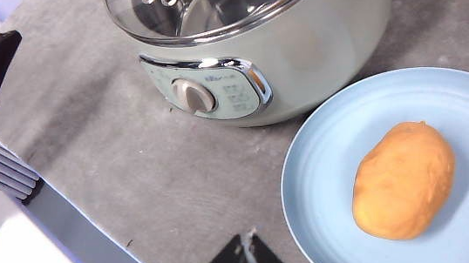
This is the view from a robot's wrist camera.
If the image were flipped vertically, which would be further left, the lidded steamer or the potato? the lidded steamer
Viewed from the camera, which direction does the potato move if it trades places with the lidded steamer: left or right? left
